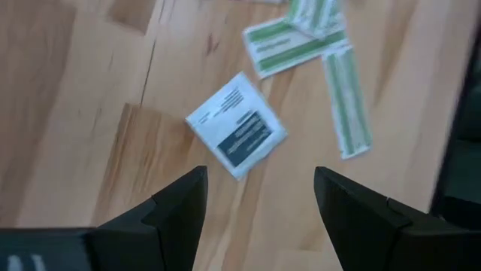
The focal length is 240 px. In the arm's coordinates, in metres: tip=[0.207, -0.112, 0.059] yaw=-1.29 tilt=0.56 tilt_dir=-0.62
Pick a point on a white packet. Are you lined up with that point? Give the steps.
White packet: at (237, 135)
Where the gripper would land: (219, 165)
Gap right in the picture ≈ 0.012 m
Gap up in the picture ≈ 0.020 m
Picture right, in the arm's axes = (cos(yaw), sin(yaw)) = (cos(-1.29), sin(-1.29)) = (0.277, -0.961)
Picture up, in the arm's axes = (-sin(yaw), cos(yaw)) = (0.961, 0.277)
Move = gap right × picture right + gap up × picture up = 0.012 × (0.277, -0.961) + 0.020 × (0.961, 0.277) = (0.023, -0.006) m
Target = tip + move = (0.207, -0.112) + (0.023, -0.006) = (0.230, -0.118) m
Length of the move = √(0.023² + (-0.006)²) = 0.024 m
Lined up (within 0.02 m)? 0.024 ≥ 0.02, so no
